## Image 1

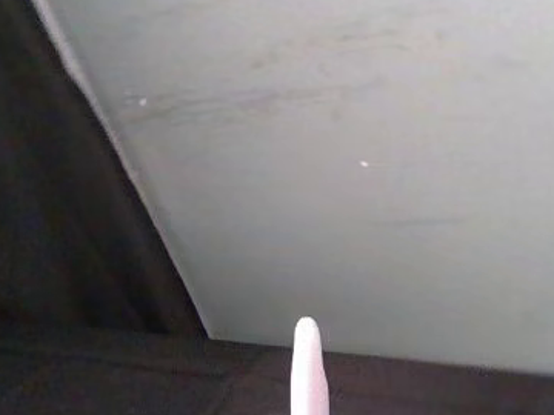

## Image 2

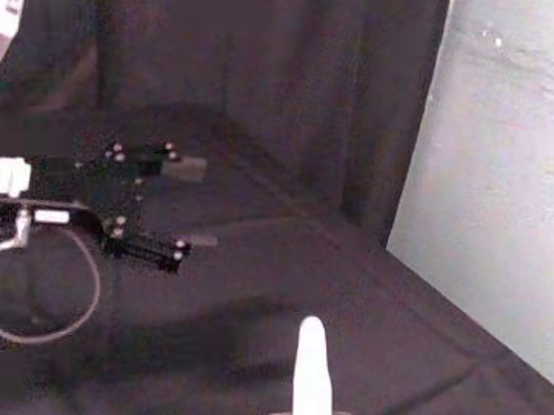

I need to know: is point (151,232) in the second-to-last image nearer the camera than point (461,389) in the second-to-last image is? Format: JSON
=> {"estimate": false}
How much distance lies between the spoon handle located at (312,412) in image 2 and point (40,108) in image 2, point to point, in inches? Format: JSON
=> {"estimate_in": 31.7}
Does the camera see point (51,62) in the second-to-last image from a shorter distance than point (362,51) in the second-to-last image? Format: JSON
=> {"estimate": false}
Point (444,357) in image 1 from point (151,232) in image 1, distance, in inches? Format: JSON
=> {"estimate_in": 19.8}
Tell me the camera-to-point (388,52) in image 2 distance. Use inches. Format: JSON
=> {"estimate_in": 36.3}
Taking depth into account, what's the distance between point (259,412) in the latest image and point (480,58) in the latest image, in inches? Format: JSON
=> {"estimate_in": 25.7}
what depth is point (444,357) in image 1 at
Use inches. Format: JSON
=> {"estimate_in": 35.0}
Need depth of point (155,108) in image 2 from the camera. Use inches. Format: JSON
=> {"estimate_in": 36.1}
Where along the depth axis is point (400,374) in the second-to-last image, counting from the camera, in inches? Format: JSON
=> {"estimate_in": 18.6}
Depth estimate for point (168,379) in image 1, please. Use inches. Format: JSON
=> {"estimate_in": 22.6}
